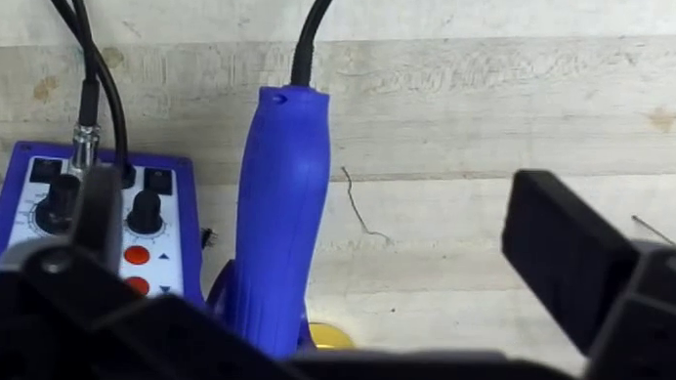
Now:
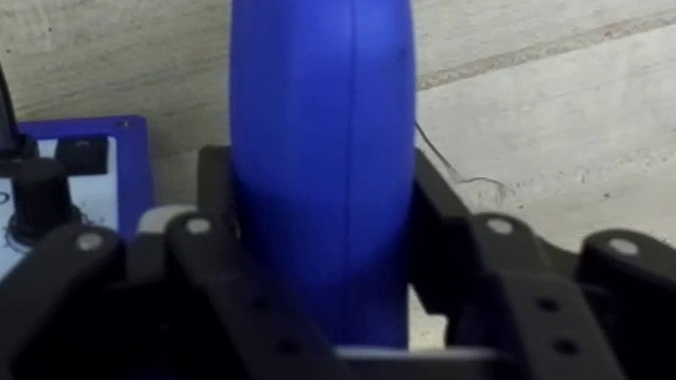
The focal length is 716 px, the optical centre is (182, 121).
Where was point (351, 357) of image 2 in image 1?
on the gripper
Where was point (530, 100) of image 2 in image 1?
[415, 199]
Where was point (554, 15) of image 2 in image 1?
[438, 160]
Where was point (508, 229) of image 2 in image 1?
on the gripper
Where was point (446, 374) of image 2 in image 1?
on the gripper
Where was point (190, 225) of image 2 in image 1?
on the gripper
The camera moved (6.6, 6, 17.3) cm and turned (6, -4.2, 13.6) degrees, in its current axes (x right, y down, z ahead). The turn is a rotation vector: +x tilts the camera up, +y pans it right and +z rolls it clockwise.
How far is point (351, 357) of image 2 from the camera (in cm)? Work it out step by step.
Match in image 1: it moves with the camera, so can't triangulate
Estimated depth ≈ 9.8 cm
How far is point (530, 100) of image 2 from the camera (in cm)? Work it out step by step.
Match in image 1: (415, 199)
Lens distortion: small
Corrected for the turn = (415, 199) rotated by (-6, 4.2, -13.6) degrees = (499, 212)
Parallax in y = 212 − 100 = 112 px
Pixels from centre = 212 − 121 = 91 px
Depth = (focal length × move down − pixels from centre × move ahead) ÷ parallax = (716 × 6 − 91 × 17.3) ÷ 112 = (4296 − 1574.3) ÷ 112 = 2721.7 ÷ 112 = 24.3 cm
